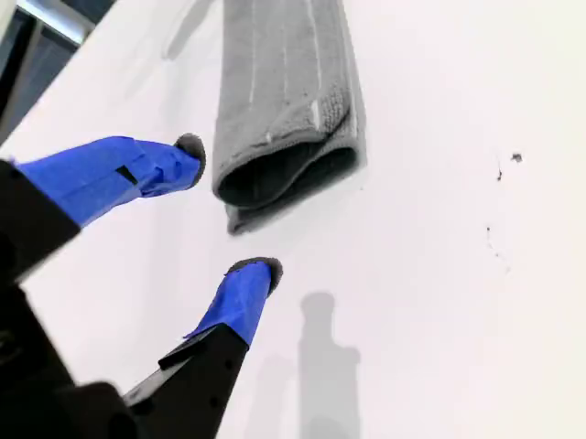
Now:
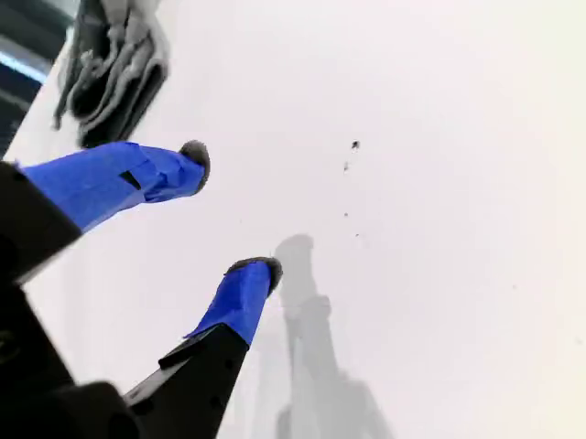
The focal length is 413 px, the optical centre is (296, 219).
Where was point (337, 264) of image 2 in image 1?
[464, 272]
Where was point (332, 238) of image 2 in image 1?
[465, 244]
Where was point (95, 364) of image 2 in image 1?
[180, 265]
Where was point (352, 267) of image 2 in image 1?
[481, 281]
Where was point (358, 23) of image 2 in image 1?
[558, 20]
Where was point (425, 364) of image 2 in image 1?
[534, 397]
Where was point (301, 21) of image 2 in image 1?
out of view
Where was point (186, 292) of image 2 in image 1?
[287, 235]
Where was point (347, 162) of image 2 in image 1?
[503, 172]
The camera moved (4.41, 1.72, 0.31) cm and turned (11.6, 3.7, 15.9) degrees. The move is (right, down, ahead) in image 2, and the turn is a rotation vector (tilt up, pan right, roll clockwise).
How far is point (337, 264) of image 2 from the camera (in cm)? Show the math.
Match in image 1: (464, 272)
Lens distortion: small
Corrected for the turn = (464, 272) rotated by (-11.6, -3.7, -15.9) degrees = (459, 311)
Parallax in x = 459 − 337 = 122 px
Pixels from centre = 459 − 296 = 163 px
Depth = (focal length × move right − pixels from centre × move ahead) / parallax = (413 × 4.41 − 163 × 0.31) / 122 = (1821.33 − 50.53) / 122 = 1770.8 / 122 = 14.5 cm
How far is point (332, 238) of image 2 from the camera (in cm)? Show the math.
Match in image 1: (465, 244)
Lens distortion: small
Corrected for the turn = (465, 244) rotated by (-11.6, -3.7, -15.9) degrees = (450, 283)
Parallax in x = 450 − 332 = 118 px
Pixels from centre = 450 − 296 = 154 px
Depth = (focal length × move right − pixels from centre × move ahead) / parallax = (413 × 4.41 − 154 × 0.31) / 118 = (1821.33 − 47.74) / 118 = 1773.59 / 118 = 15.0 cm
